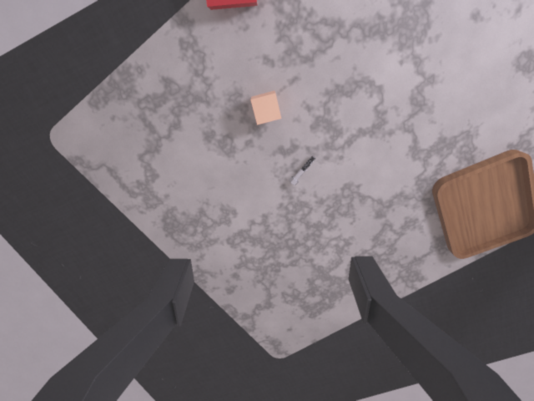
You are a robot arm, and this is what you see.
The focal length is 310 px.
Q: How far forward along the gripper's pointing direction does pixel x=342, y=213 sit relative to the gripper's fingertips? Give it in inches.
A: ~8.5 in
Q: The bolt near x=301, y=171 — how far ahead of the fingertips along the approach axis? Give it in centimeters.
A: ~21.1 cm
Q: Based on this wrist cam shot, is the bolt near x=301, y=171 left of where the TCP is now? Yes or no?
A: no
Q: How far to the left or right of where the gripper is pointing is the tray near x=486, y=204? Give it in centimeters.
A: 25.3 cm right
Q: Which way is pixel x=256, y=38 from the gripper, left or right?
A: left
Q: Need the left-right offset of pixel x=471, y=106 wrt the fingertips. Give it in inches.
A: 8.1 in right
